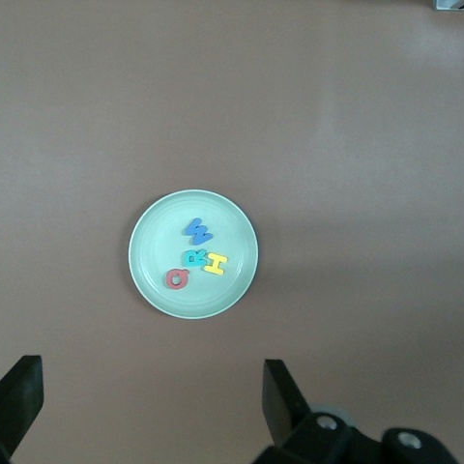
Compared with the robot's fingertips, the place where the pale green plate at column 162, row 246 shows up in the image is higher.
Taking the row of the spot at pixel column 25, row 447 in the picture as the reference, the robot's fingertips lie above it.
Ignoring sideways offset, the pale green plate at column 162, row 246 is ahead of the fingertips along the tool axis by 42.7 centimeters.
